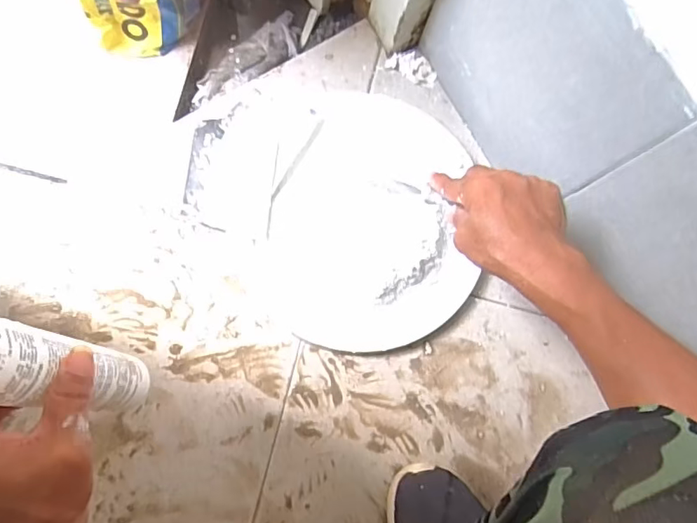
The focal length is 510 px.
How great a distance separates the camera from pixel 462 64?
61.4cm

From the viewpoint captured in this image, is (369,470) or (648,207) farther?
(369,470)

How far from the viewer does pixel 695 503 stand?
0.19 m

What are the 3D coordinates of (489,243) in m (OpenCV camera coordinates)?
(0.115, -0.014, 0.437)

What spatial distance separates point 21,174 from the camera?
25.48 inches

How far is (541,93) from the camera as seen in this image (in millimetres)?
523

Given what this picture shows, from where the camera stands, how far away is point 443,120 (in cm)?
67.2

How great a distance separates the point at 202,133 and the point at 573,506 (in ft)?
1.74

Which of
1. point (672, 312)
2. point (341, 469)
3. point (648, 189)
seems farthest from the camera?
point (341, 469)

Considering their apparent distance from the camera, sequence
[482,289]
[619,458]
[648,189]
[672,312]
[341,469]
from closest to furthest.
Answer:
[619,458] → [648,189] → [672,312] → [341,469] → [482,289]

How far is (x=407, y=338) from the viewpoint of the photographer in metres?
0.59

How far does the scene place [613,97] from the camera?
17.71 inches

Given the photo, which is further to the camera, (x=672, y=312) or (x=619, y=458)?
(x=672, y=312)

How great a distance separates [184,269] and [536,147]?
411 mm

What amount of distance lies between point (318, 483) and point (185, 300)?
10.21 inches

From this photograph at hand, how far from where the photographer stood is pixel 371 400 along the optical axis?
591mm

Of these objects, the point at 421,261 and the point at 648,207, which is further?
the point at 421,261

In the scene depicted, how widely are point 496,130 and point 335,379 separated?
34.4cm

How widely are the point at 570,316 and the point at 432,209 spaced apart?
218mm

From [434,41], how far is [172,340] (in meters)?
0.47

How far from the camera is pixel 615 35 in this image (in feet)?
1.37

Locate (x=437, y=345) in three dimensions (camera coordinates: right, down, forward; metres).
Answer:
(0.105, 0.100, 0.611)

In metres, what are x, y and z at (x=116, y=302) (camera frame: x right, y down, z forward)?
(-0.269, 0.047, 0.576)
